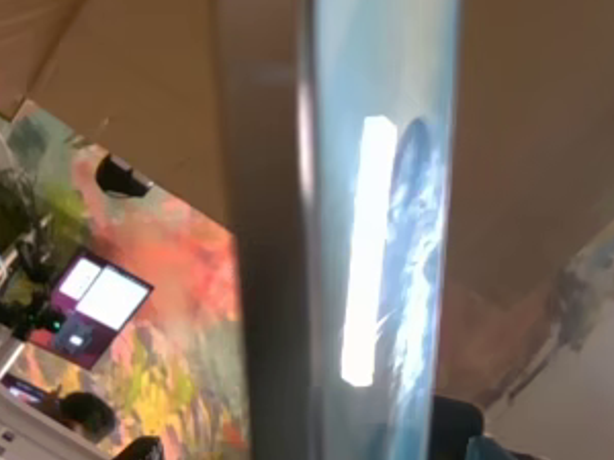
Question: Tell me the distance from the viewpoint to the point at (x=610, y=293). Tell me briefly.
Answer: Approximately 9.0 ft.

Question: Compute the depth of the point at (x=107, y=295) in camera coordinates. Tell me briefly.
Answer: Roughly 8.2 ft.

Question: Next, the distance between the point at (x=107, y=295) and the point at (x=559, y=305). Tell me briefly.
Answer: Close to 6.0 ft.

Question: Distance of the point at (x=608, y=424) from camera < 4 ft? Yes or no?
Answer: no

Question: Range to the point at (x=115, y=221)? Tell me briefly.
Answer: Roughly 8.0 ft from the viewpoint.

Question: Tell me how far into the scene the point at (x=606, y=326) sits, measured from the camera. Tell me briefly.
Answer: Roughly 9.1 ft from the viewpoint.

Question: How much distance separates the camera from the point at (x=559, y=305)? Answer in a sentence.
Answer: That's 9.0 ft.

